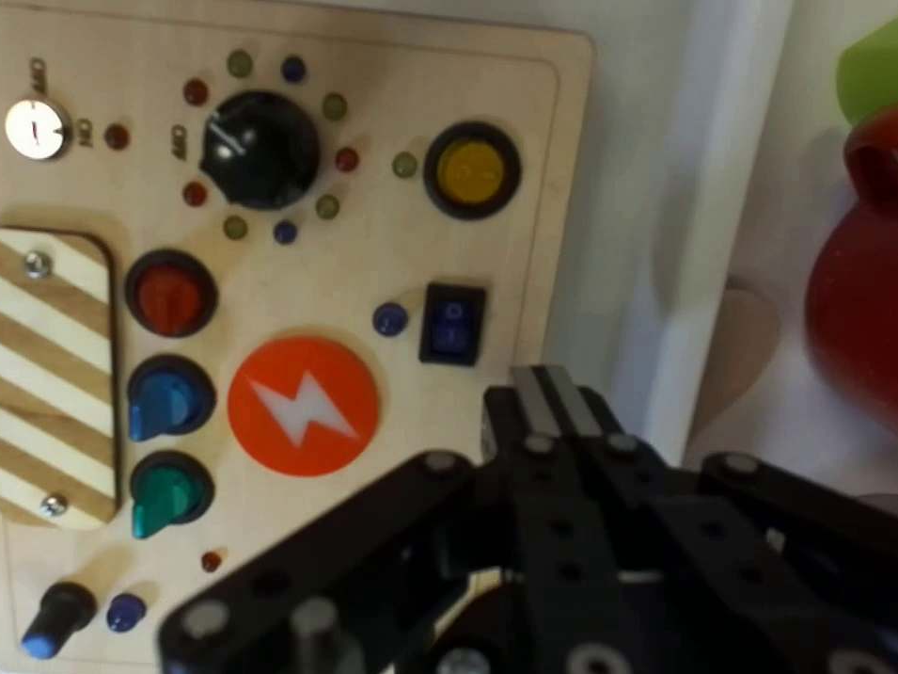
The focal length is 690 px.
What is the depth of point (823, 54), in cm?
18.3
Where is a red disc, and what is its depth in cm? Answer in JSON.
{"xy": [167, 288], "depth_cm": 16.9}
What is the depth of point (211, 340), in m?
0.18
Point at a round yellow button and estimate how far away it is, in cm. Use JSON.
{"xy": [472, 163], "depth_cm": 16.1}
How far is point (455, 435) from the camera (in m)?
0.19
